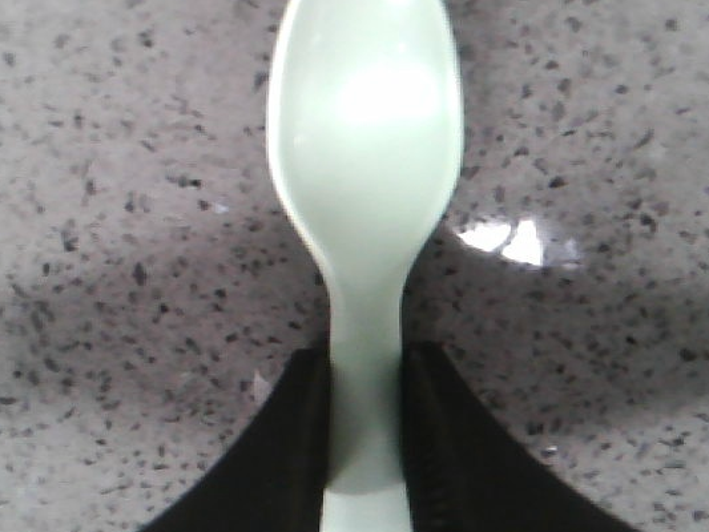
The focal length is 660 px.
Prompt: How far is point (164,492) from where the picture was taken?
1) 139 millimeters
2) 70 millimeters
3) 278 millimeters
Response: 1)

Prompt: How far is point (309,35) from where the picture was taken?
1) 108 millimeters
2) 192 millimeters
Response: 1)

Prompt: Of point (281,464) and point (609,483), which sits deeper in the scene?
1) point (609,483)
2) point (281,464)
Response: 1)

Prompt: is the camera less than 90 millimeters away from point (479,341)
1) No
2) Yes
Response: 1)

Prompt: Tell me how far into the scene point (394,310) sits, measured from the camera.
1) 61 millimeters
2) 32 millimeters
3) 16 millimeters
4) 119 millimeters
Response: 4)

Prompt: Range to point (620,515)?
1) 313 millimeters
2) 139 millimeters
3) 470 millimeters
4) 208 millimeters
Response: 2)

